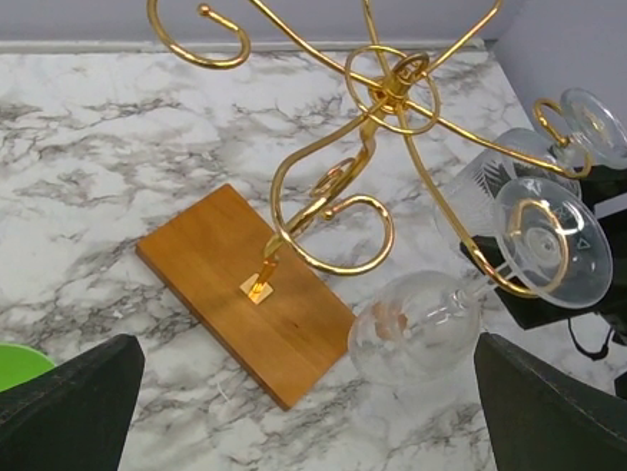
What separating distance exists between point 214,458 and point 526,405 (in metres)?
0.431

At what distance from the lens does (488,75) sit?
0.878m

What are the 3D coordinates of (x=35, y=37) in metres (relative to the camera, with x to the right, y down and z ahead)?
(-0.298, -0.211, 0.624)

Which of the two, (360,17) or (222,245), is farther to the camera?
(360,17)

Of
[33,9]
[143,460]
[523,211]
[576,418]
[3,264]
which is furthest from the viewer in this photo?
[33,9]

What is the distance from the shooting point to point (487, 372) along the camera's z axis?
13.6 centimetres

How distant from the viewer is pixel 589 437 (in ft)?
0.267

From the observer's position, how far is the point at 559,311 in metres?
0.359

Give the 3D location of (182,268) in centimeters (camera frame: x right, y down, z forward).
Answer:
(-12.4, 3.2, 53.8)

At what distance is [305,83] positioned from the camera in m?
0.734

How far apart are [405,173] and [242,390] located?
351 millimetres

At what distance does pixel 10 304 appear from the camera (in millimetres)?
490

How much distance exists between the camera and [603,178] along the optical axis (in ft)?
1.234

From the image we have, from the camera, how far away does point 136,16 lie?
0.648m

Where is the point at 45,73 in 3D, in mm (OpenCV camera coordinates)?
(-282, -169, 611)

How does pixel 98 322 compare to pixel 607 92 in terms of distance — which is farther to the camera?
pixel 607 92

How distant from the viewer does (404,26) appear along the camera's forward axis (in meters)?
0.832

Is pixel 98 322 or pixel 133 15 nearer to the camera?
pixel 98 322

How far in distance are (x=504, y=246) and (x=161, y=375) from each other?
1.169ft

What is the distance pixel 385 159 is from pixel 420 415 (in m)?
0.322

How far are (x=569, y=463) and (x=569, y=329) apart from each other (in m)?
0.627

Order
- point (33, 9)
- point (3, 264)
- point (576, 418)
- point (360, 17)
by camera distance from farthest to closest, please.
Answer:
1. point (360, 17)
2. point (33, 9)
3. point (3, 264)
4. point (576, 418)

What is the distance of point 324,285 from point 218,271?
0.110 m
